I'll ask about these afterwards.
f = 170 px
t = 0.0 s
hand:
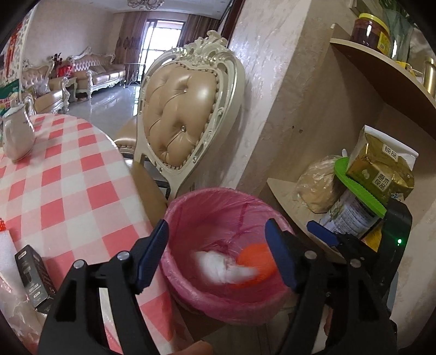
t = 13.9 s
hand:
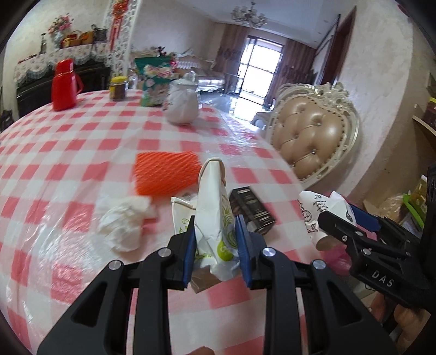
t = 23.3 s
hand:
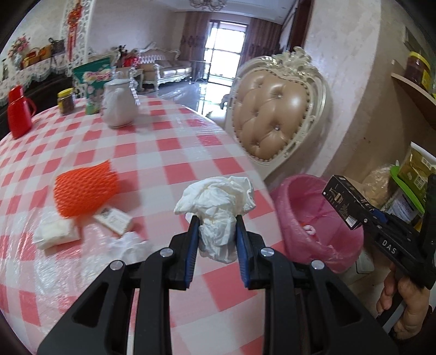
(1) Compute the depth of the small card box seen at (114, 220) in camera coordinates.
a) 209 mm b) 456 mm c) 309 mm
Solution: a) 209 mm
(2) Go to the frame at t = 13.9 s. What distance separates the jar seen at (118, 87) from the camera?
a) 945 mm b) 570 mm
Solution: b) 570 mm
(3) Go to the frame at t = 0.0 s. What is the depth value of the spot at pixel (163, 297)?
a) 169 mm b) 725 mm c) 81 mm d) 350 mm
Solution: a) 169 mm
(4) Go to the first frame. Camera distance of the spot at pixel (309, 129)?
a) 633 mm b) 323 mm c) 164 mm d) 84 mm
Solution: b) 323 mm
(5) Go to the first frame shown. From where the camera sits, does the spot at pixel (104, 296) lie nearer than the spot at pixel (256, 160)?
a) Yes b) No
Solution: a) Yes
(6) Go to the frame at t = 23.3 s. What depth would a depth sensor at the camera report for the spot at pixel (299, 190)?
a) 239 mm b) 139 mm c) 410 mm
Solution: c) 410 mm
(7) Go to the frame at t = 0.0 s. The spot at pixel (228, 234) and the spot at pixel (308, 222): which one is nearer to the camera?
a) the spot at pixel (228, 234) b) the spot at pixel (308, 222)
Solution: b) the spot at pixel (308, 222)
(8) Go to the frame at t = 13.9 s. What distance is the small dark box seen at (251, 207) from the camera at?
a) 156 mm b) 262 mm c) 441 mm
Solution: b) 262 mm
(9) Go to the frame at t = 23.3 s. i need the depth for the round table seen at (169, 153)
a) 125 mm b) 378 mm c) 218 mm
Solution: b) 378 mm
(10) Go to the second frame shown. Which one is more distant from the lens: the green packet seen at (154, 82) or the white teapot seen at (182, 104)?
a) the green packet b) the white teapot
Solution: a) the green packet
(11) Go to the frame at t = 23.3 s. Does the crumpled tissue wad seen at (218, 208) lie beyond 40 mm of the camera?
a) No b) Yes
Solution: b) Yes
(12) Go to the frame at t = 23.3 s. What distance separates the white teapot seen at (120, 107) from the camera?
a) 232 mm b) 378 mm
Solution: b) 378 mm
